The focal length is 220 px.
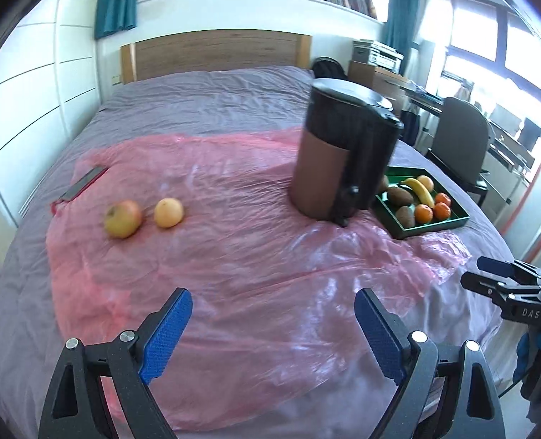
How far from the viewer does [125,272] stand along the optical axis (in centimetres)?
26.8

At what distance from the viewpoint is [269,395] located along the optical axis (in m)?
0.17

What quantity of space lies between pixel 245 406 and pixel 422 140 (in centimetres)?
231.6

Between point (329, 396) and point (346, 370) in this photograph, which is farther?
point (346, 370)

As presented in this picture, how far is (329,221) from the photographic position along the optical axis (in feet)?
1.26

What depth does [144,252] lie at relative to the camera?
0.30 meters

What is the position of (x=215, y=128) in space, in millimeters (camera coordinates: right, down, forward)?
(-173, -290, 641)

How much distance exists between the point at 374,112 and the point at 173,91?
4.229 feet

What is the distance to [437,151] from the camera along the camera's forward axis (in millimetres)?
1055

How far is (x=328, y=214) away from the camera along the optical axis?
1.270 ft

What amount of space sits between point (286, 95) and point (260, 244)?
42.47 inches

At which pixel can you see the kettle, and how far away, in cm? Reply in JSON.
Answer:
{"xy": [344, 150], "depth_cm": 29.4}

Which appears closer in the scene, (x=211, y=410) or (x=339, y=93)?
(x=211, y=410)

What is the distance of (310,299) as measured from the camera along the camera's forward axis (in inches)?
10.22

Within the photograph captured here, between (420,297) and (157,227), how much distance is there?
1.456 ft

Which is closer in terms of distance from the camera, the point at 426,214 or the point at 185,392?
the point at 185,392

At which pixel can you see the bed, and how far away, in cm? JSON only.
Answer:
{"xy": [205, 96], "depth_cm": 100.1}

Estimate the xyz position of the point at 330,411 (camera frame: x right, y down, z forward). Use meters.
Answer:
(0.065, 0.203, 0.159)

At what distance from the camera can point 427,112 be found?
1.49m
